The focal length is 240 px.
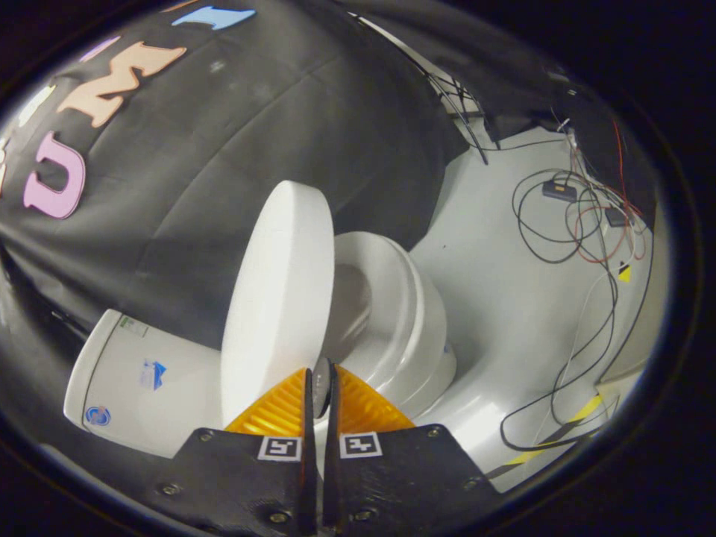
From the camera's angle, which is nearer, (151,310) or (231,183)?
(231,183)

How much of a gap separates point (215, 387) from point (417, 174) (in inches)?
35.22

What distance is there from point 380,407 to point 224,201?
666mm

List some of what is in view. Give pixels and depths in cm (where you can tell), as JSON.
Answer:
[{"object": "pale floor", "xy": [506, 298], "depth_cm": 53.4}, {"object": "tank", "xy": [133, 380], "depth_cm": 25.0}, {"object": "white toilet lid", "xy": [279, 298]}, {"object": "bowl", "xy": [409, 321]}, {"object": "black cloth wall", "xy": [223, 164], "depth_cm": 51.6}, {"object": "yellow-and-black tape strip", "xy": [573, 421]}]

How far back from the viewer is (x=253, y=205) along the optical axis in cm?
61.1

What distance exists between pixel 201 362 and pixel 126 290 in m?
0.48

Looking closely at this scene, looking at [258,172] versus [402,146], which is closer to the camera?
[258,172]

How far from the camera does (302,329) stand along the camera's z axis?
137 mm

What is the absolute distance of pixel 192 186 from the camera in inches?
20.10

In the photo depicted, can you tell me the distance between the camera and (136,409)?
20.4cm

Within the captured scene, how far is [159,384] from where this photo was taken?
29.3 centimetres

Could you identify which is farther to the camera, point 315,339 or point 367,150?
point 367,150

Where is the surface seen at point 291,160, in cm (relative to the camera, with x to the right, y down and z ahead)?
(-16.7, -33.5, 58.2)

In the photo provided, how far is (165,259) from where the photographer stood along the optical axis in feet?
1.88

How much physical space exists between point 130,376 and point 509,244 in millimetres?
956

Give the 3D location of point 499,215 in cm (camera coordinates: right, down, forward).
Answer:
(45.3, -19.3, 66.6)

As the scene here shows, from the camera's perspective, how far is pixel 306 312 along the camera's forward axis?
0.14m

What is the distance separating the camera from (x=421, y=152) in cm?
72.8
